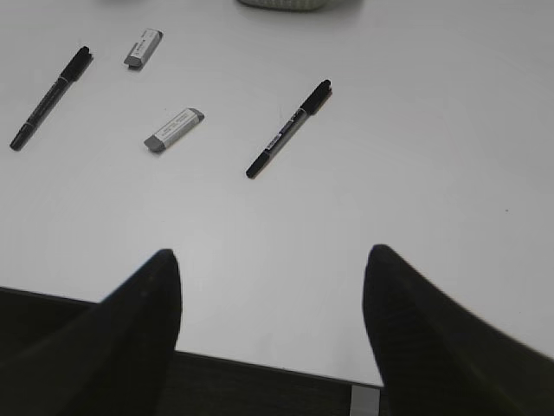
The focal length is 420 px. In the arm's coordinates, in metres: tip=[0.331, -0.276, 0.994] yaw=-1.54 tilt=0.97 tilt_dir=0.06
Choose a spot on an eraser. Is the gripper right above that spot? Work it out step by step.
Eraser: pixel (141, 52)
Spot straight below the gripper: (284, 383)
Offset right in the picture ≈ -0.144 m
Offset up in the picture ≈ 0.328 m
Picture right, in the arm's axes = (cos(yaw), sin(yaw)) = (cos(-1.54), sin(-1.54)) = (0.031, -1.000)
Picture up, in the arm's axes = (-sin(yaw), cos(yaw)) = (1.000, 0.031)
Move = offset right × picture right + offset up × picture up = -0.144 × (0.031, -1.000) + 0.328 × (1.000, 0.031) = (0.324, 0.154) m
Target = tip + move = (0.331, -0.276) + (0.324, 0.154) = (0.655, -0.122) m
Length of the move = √(0.324² + 0.154²) = 0.359 m
Lined up (within 0.02 m)? 0.359 ≥ 0.02, so no
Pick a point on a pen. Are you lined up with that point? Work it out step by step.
Pen: pixel (320, 94)
Spot straight below the gripper: (284, 383)
Offset right in the picture ≈ 0.045 m
Offset up in the picture ≈ 0.265 m
Picture right, in the arm's axes = (cos(yaw), sin(yaw)) = (cos(-1.54), sin(-1.54)) = (0.031, -1.000)
Picture up, in the arm's axes = (-sin(yaw), cos(yaw)) = (1.000, 0.031)
Move = offset right × picture right + offset up × picture up = 0.045 × (0.031, -1.000) + 0.265 × (1.000, 0.031) = (0.266, -0.037) m
Target = tip + move = (0.331, -0.276) + (0.266, -0.037) = (0.597, -0.313) m
Length of the move = √(0.266² + (-0.037)²) = 0.269 m
Lined up (within 0.02 m)? 0.269 ≥ 0.02, so no
